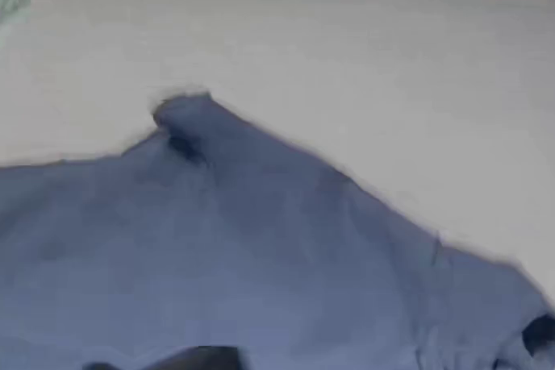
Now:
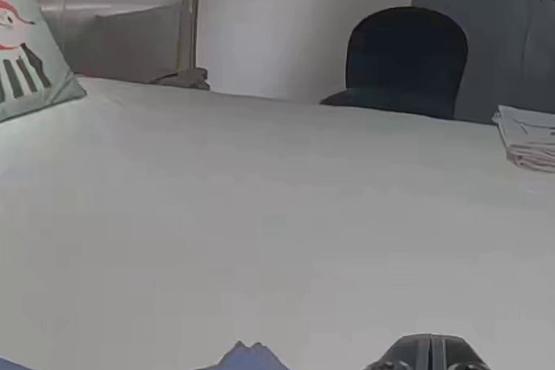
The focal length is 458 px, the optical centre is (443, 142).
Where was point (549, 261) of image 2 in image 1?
[527, 64]
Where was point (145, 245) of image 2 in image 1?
[78, 119]
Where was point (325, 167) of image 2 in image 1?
[274, 5]
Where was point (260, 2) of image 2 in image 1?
out of view
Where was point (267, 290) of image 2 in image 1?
hidden
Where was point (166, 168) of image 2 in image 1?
[106, 43]
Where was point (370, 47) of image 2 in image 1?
out of view
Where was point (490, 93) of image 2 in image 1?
out of view
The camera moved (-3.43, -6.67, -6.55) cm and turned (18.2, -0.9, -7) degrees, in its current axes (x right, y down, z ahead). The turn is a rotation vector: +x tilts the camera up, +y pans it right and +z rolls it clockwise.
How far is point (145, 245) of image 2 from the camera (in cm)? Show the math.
Match in image 1: (78, 119)
Lens distortion: too large to triangulate
Depth by eye ≈ 44.8 cm
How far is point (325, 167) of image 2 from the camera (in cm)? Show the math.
Match in image 1: (274, 5)
Lens distortion: too large to triangulate
Depth by eye ≈ 76.8 cm
